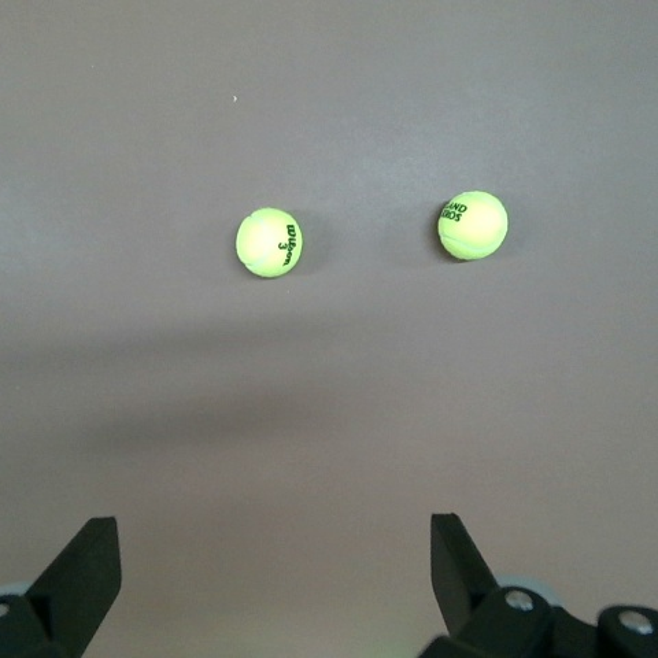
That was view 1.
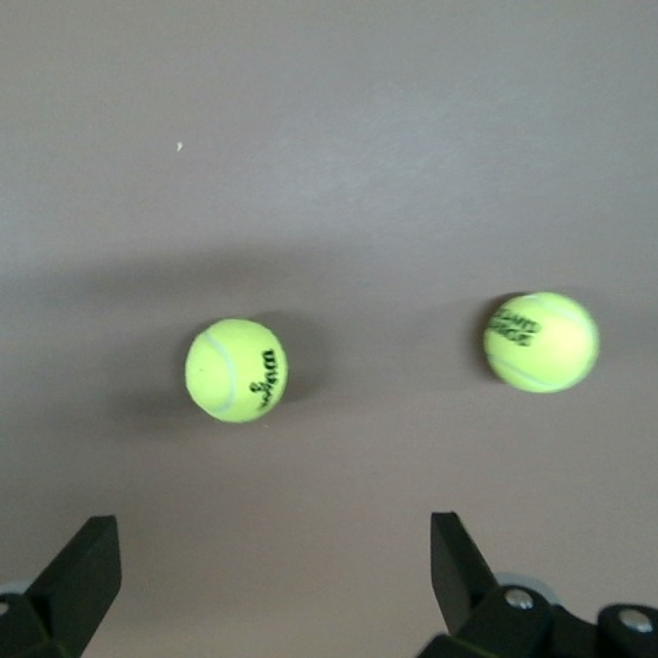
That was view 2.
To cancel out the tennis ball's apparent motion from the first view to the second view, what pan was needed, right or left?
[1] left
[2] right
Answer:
[1]
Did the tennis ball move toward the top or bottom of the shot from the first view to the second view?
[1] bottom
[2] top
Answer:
[1]
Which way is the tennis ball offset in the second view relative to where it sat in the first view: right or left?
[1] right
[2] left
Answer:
[2]
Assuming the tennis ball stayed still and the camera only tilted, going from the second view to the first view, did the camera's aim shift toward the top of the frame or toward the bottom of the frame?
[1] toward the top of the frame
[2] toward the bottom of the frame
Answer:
[2]
